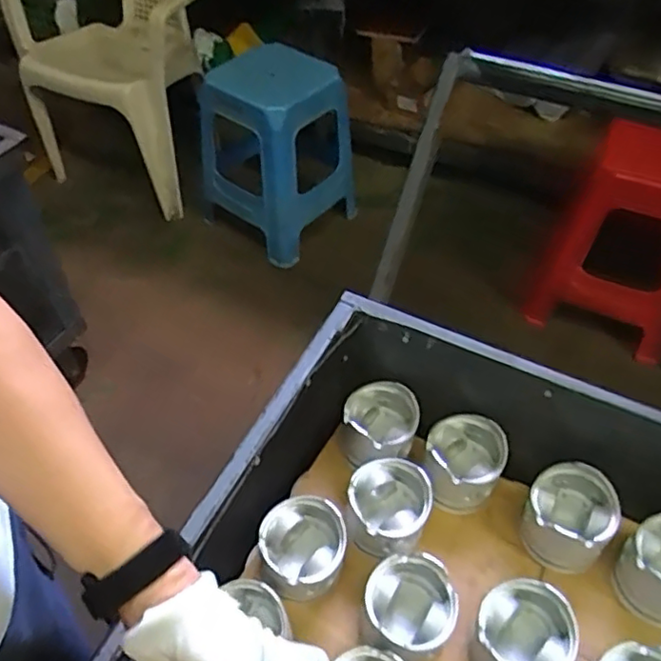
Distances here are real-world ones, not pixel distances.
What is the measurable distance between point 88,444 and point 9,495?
0.05m

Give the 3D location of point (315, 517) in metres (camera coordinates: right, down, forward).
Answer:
(-0.017, 0.218, 0.701)

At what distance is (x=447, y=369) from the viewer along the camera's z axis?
72.8 cm

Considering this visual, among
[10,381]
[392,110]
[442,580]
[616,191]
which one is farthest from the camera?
[392,110]

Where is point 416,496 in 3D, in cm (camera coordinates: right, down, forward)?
(10.2, 19.7, 71.7)

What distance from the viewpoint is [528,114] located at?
1.78m

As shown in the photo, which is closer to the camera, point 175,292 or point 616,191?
point 616,191

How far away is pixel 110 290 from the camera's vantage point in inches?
65.21

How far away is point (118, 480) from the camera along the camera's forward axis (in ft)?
1.22

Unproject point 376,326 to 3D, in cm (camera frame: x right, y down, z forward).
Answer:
(5.5, -0.5, 72.7)

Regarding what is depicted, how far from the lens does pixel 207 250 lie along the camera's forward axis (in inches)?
70.05

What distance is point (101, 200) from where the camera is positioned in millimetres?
1872

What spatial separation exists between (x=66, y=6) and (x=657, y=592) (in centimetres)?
227.0

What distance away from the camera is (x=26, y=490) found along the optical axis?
1.164ft

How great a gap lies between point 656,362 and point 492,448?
1004mm

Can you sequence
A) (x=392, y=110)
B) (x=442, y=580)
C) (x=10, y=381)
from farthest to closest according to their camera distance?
1. (x=392, y=110)
2. (x=442, y=580)
3. (x=10, y=381)

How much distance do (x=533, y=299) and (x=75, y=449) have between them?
1.49 m

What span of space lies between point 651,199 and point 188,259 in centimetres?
121.3

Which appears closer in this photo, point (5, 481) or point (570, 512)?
point (5, 481)

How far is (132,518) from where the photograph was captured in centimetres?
36.9

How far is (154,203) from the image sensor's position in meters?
1.81

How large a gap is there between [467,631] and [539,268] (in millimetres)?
1213

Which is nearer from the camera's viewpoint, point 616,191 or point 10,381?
point 10,381
